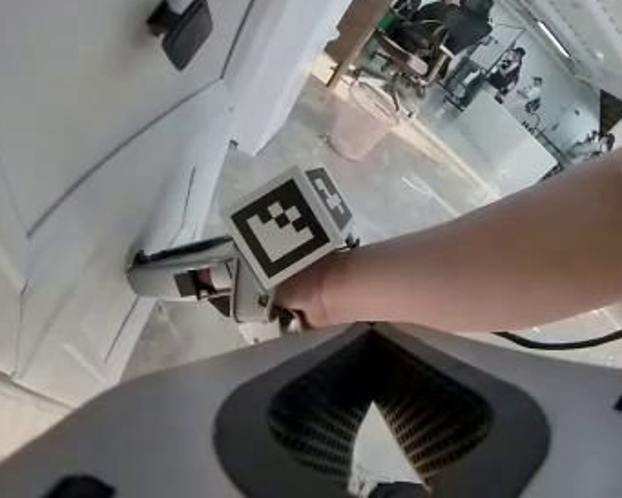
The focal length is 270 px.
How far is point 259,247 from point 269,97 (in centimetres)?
72.7

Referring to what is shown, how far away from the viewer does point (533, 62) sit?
358.6cm

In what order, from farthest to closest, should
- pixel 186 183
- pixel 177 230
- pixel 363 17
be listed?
pixel 363 17 → pixel 177 230 → pixel 186 183

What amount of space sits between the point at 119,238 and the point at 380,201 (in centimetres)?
110.1

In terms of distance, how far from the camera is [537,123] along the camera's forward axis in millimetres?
4127

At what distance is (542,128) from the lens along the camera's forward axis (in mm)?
4135

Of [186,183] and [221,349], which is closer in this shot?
[186,183]

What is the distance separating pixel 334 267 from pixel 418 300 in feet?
0.23

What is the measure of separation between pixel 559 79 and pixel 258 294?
7047 mm

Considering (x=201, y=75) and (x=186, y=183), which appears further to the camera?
(x=186, y=183)

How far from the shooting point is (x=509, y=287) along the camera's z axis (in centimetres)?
14.7

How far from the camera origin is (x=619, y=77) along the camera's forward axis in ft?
8.60

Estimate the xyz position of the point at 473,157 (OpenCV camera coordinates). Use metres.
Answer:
(1.758, -0.962, 2.533)

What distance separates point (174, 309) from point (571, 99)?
723.6cm

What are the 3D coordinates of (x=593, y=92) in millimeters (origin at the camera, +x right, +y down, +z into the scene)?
(6180, -3261, 3399)

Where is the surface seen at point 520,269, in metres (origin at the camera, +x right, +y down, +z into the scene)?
(0.127, 0.018, 0.140)

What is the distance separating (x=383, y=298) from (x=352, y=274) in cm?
3.0

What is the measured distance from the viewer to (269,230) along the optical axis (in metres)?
0.19

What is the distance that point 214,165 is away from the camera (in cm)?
36.1

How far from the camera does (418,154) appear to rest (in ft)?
5.68

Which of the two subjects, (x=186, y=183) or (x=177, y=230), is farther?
(x=177, y=230)

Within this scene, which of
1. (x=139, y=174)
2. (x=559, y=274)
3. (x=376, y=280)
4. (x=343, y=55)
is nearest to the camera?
(x=559, y=274)

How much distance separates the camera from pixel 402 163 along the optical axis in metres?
1.51
